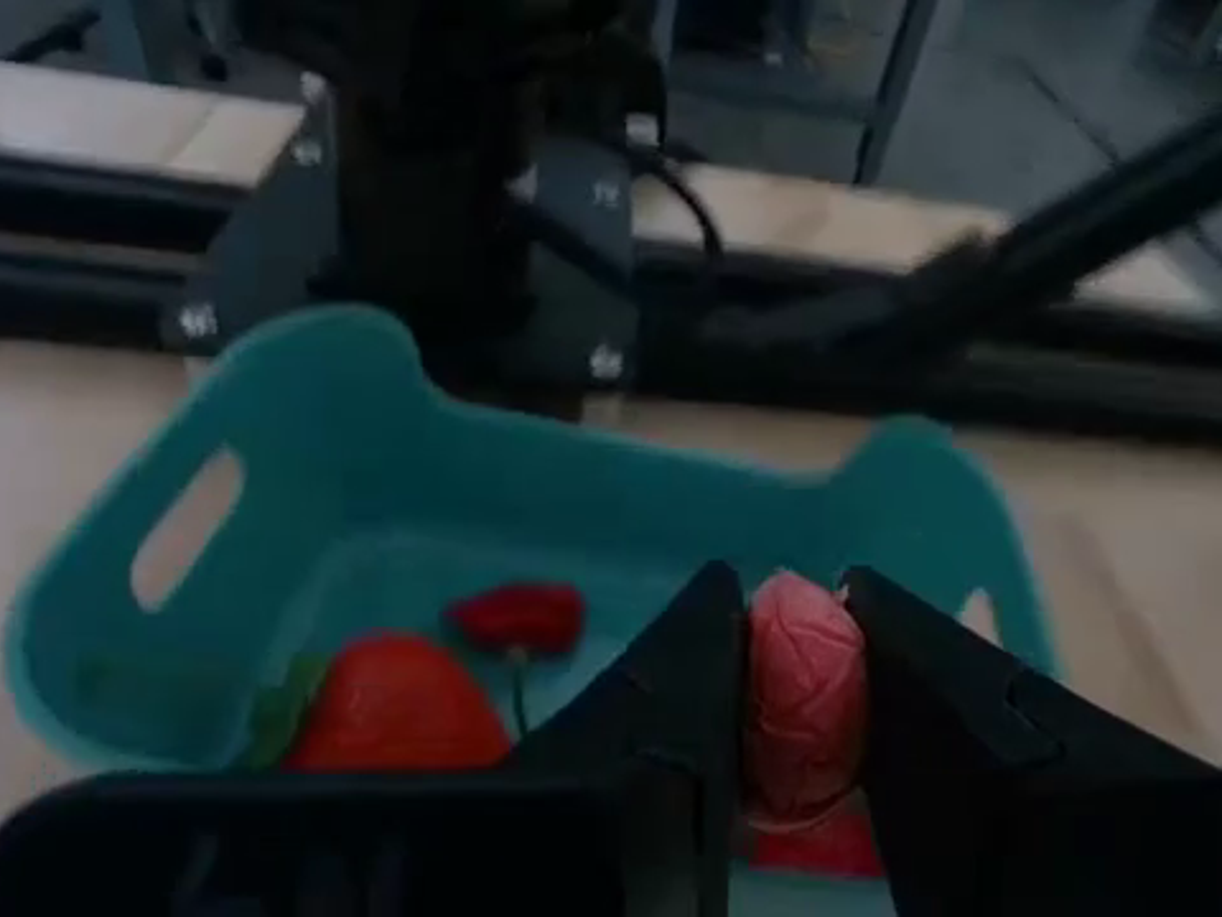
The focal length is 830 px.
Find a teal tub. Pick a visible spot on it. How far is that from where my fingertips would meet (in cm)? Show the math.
Where the fingertips would meet: at (790, 610), depth: about 11.0 cm
Teal tub: at (276, 510), depth: about 17.2 cm
Forward = object depth - fingertip depth = 17.2 - 11.0 = 6.2 cm
Right of the fingertips: about -10.2 cm
Down from the fingertips: about -1.0 cm
Straight-line distance = sqrt(forward^2 + right^2 + down^2) = sqrt(6.2^2 + (-10.2)^2 + (-1.0)^2) = 12.0 cm
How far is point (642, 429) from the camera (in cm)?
25.7
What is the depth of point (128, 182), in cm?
27.1
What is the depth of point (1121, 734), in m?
0.063
